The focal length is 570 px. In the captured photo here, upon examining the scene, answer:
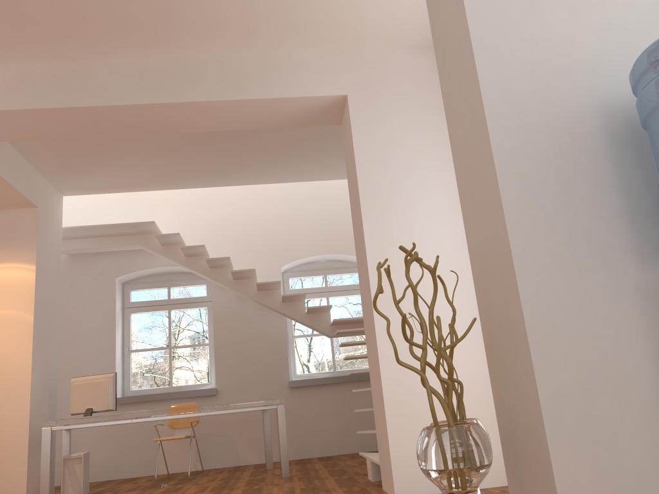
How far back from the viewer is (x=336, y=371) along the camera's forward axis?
8144 mm

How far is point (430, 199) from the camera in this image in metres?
4.35

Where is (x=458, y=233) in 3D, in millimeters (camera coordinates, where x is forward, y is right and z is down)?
(4289, 970, -99)

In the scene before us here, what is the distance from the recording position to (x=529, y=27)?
189cm

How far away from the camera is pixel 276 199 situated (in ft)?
27.7

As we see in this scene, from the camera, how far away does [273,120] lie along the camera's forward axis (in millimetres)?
4829

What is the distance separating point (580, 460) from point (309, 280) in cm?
884

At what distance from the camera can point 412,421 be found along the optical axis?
389cm

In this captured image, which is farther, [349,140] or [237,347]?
[237,347]

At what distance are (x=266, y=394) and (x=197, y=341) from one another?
8.60ft

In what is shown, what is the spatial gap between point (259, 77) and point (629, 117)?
10.6ft

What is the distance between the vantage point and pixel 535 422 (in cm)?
158

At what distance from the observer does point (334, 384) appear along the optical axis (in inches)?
306

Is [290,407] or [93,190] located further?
[290,407]

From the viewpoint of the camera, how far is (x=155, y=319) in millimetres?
9888

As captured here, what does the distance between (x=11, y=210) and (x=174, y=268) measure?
243 cm

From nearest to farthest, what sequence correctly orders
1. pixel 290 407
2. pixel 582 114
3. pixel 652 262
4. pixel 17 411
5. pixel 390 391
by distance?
pixel 652 262, pixel 582 114, pixel 390 391, pixel 17 411, pixel 290 407

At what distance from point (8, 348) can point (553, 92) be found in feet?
18.9

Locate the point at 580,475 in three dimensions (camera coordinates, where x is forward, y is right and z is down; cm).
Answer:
(150, 66, 60)

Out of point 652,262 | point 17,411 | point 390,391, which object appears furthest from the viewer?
point 17,411

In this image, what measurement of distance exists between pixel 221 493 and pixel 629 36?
451 centimetres

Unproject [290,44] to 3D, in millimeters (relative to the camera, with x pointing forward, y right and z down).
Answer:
(4491, -306, -1598)

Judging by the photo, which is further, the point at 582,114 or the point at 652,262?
the point at 582,114
